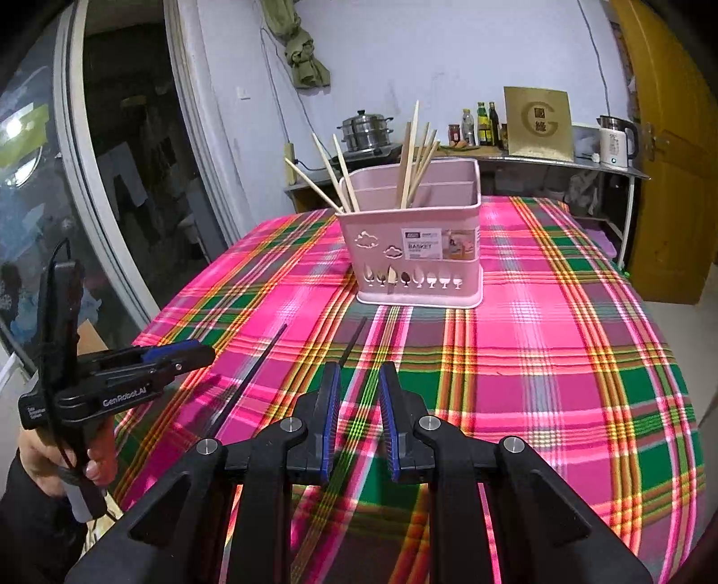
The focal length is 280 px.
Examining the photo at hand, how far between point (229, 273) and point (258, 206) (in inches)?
34.56

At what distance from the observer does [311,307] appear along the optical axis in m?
0.341

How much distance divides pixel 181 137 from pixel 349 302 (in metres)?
2.957

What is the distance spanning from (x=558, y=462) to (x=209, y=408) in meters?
0.308

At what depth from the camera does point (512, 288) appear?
0.282 meters

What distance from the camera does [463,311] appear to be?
0.896 ft

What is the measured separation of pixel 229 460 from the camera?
0.064 metres

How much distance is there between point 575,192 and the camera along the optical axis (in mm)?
1028

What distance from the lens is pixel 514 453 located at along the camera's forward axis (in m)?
0.058

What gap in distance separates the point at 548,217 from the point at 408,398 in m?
0.512

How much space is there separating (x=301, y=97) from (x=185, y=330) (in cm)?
168.2

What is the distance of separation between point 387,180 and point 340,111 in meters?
1.535

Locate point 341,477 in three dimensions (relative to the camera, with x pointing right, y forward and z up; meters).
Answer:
(-0.011, 0.165, -0.123)

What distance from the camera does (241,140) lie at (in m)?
1.061

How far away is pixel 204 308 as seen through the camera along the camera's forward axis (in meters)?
0.412

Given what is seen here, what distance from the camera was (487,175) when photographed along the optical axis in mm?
1254

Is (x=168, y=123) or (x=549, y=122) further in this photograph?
(x=168, y=123)

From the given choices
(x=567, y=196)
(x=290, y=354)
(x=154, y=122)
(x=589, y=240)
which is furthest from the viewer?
(x=154, y=122)

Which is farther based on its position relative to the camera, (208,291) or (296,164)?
(296,164)

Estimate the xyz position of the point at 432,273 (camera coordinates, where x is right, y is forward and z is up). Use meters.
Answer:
(0.077, 0.273, 0.028)

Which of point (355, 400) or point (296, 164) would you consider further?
point (296, 164)

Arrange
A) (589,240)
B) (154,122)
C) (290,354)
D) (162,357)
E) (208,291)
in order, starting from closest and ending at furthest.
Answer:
(162,357), (290,354), (589,240), (208,291), (154,122)

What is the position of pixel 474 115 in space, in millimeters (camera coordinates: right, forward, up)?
(644, 1164, 1019)
